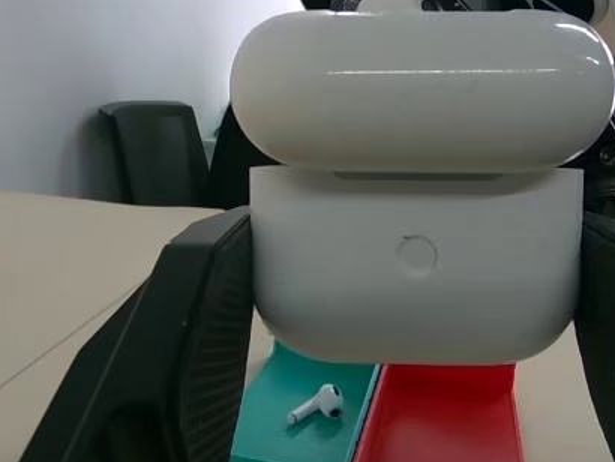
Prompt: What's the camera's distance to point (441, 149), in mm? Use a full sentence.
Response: Judging by eye, point (441, 149) is 80 mm from the camera.

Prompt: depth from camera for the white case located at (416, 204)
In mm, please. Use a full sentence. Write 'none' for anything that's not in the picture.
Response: Looking through the camera, the white case located at (416, 204) is about 87 mm away.

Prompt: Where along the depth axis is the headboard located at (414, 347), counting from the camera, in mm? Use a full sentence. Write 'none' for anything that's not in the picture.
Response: none

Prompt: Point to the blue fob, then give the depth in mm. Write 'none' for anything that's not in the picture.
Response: none

